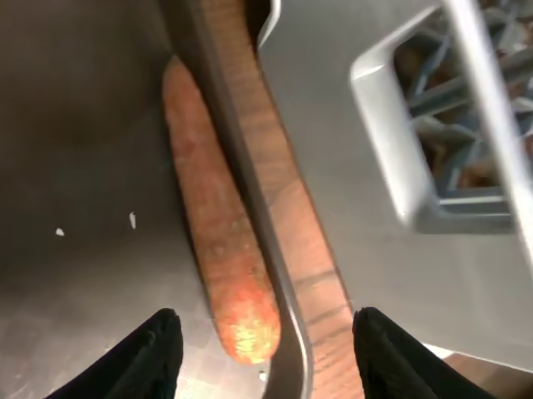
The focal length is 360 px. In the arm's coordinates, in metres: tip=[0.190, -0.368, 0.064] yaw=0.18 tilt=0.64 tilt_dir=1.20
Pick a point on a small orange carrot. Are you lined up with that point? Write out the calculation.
Small orange carrot: at (223, 255)
Spot straight below the gripper: (217, 295)
Error right in the picture ≈ 0.002 m
Error up in the picture ≈ 0.016 m
Picture right, in the arm's axes = (cos(yaw), sin(yaw)) = (cos(0.18), sin(0.18)) = (0.984, 0.179)
Picture up, in the arm's axes = (-sin(yaw), cos(yaw)) = (-0.179, 0.984)
Move = error right × picture right + error up × picture up = 0.002 × (0.984, 0.179) + 0.016 × (-0.179, 0.984) = (-0.001, 0.016) m
Target = tip + move = (0.190, -0.368) + (-0.001, 0.016) = (0.189, -0.352) m
Distance to move = √((-0.001)² + 0.016²) = 0.016 m
Lined up (within 0.02 m)? 0.016 < 0.02, so yes
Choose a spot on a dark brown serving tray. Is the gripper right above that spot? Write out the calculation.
Dark brown serving tray: at (39, 166)
Spot straight below the gripper: (217, 295)
Error right in the picture ≈ -0.067 m
Error up in the picture ≈ 0.050 m
Picture right, in the arm's axes = (cos(yaw), sin(yaw)) = (cos(0.18), sin(0.18)) = (0.984, 0.179)
Picture up, in the arm's axes = (-sin(yaw), cos(yaw)) = (-0.179, 0.984)
Move = error right × picture right + error up × picture up = -0.067 × (0.984, 0.179) + 0.050 × (-0.179, 0.984) = (-0.075, 0.037) m
Target = tip + move = (0.190, -0.368) + (-0.075, 0.037) = (0.115, -0.331) m
Distance to move = √((-0.075)² + 0.037²) = 0.084 m
Lined up (within 0.02 m)? 0.084 ≥ 0.02, so no
